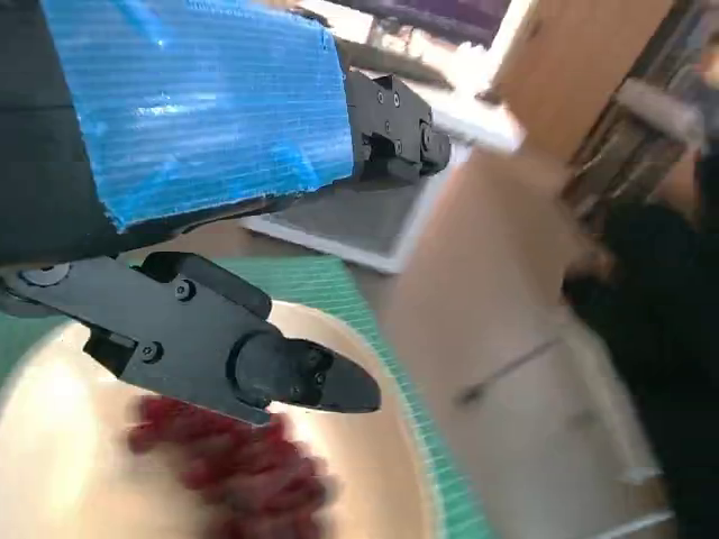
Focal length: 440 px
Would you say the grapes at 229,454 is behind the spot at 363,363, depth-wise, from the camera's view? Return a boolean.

false

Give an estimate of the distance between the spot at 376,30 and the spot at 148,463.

roughly 133.8 cm

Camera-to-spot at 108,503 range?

roughly 24.3 cm

